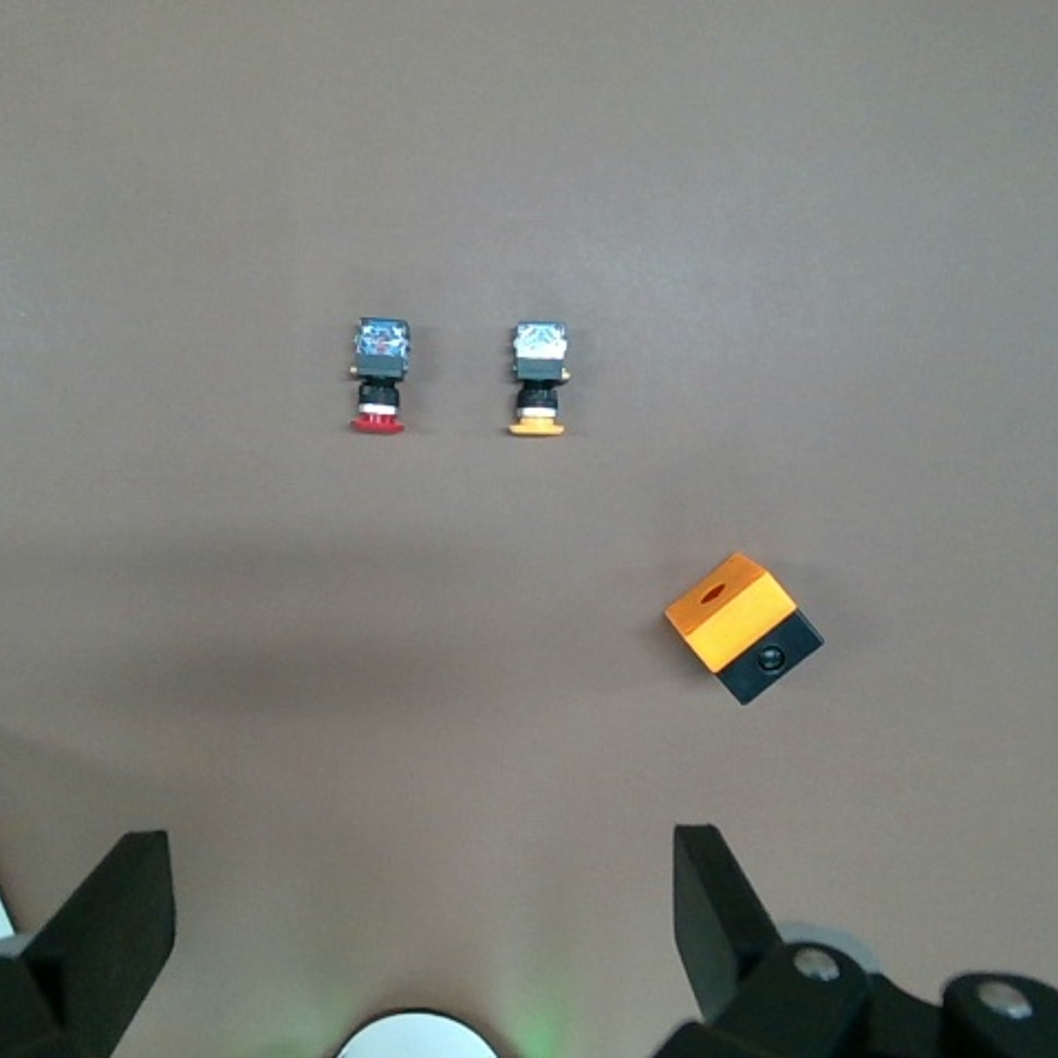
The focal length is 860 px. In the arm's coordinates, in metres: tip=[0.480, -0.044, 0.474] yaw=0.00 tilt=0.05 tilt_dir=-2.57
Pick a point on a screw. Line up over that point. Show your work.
Screw: at (999, 997)
Where the gripper would land: (487, 520)
Offset right in the picture ≈ 0.072 m
Offset up in the picture ≈ 0.016 m (as if seen from straight overhead; perspective puts the point's pixel below the landing spot)
Picture right, in the arm's axes = (cos(yaw), sin(yaw)) = (cos(0.00), sin(0.00)) = (1.000, 0.000)
Picture up, in the arm's axes = (-sin(yaw), cos(yaw)) = (0.000, 1.000)
Move = offset right × picture right + offset up × picture up = 0.072 × (1.000, 0.000) + 0.016 × (0.000, 1.000) = (0.072, 0.016) m
Target = tip + move = (0.480, -0.044) + (0.072, 0.016) = (0.552, -0.028) m
Length of the move = √(0.072² + 0.016²) = 0.074 m
Already lined up (within 0.02 m)? 0.074 ≥ 0.02, so no
